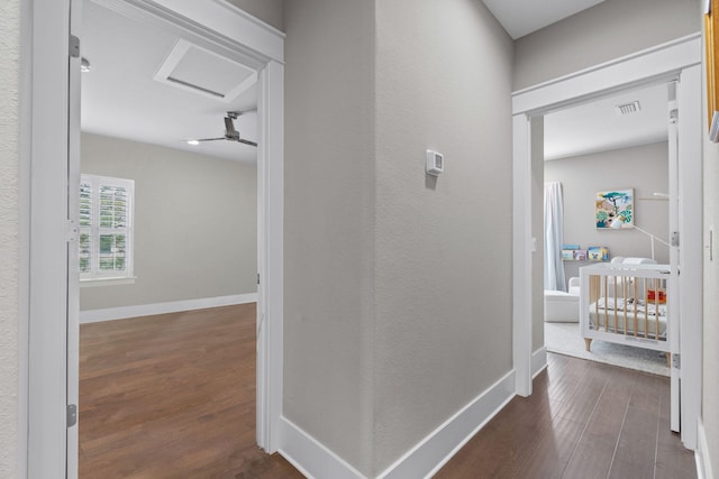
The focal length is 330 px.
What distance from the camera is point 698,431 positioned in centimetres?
172

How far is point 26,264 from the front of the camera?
0.90 meters

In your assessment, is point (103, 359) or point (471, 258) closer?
point (471, 258)

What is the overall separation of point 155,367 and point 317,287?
230cm

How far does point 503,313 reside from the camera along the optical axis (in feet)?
7.64

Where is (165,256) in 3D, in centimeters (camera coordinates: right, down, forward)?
(-301, 26, 519)

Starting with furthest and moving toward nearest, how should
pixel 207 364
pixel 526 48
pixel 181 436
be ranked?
pixel 207 364
pixel 526 48
pixel 181 436

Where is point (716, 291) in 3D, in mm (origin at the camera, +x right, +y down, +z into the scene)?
(1275, 185, 1193)

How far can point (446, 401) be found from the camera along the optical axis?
174 centimetres

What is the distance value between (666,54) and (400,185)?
1740mm

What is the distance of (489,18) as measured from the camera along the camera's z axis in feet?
7.23

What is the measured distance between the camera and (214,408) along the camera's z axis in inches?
88.7

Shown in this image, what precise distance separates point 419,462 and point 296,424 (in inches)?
24.6

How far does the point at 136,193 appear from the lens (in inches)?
193

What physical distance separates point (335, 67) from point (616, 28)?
1.81m

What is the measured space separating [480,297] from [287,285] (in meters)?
1.17

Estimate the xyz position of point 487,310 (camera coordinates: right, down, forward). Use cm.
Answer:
(81, 45, 213)

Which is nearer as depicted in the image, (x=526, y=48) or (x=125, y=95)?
(x=526, y=48)

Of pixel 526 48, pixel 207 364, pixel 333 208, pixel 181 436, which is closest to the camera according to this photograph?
pixel 333 208

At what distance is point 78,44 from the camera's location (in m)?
1.17

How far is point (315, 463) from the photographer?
156 cm

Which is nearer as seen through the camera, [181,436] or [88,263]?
[181,436]

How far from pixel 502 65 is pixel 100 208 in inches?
204
